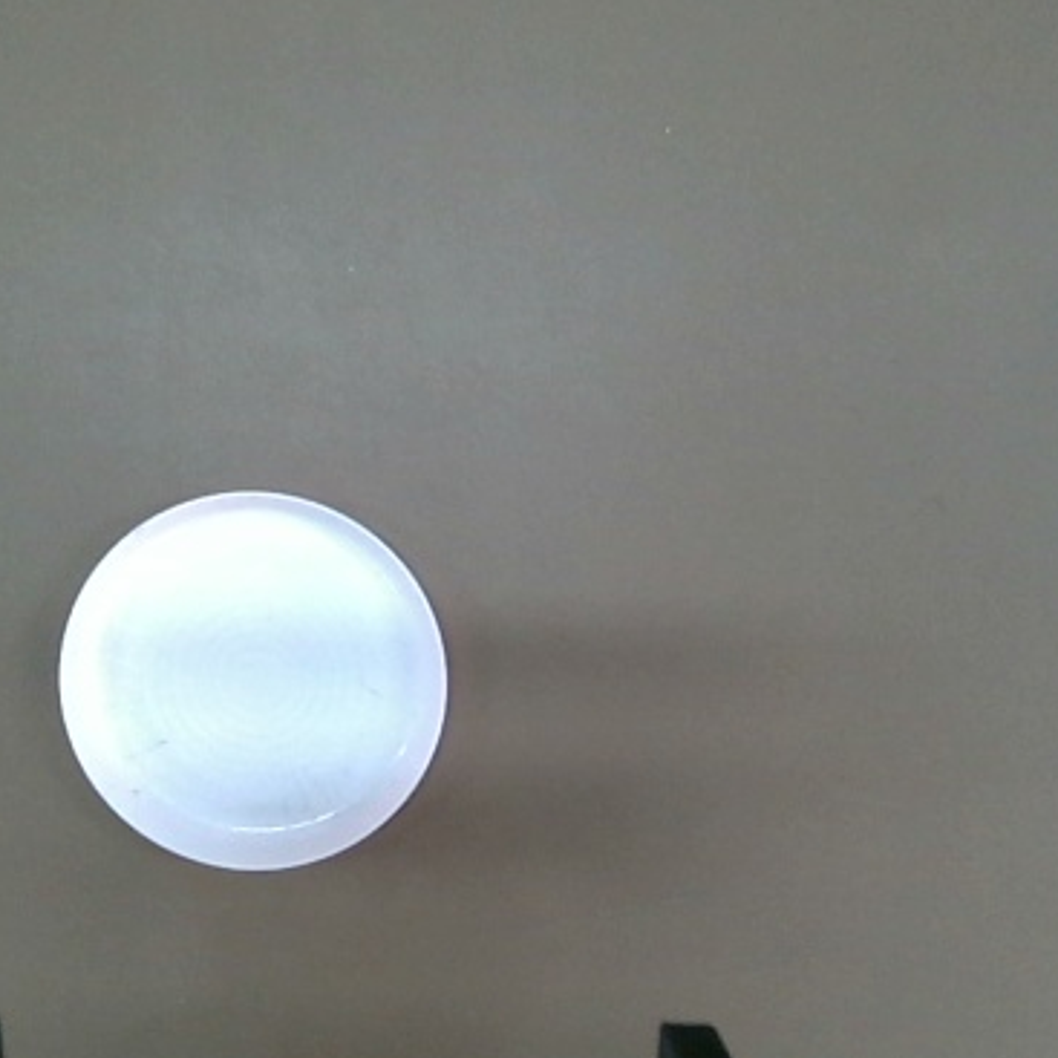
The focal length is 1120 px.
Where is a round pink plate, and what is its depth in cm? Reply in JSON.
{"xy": [252, 678], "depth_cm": 54.6}
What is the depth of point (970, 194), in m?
0.521
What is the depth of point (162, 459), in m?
0.532
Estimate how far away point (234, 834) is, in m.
0.553
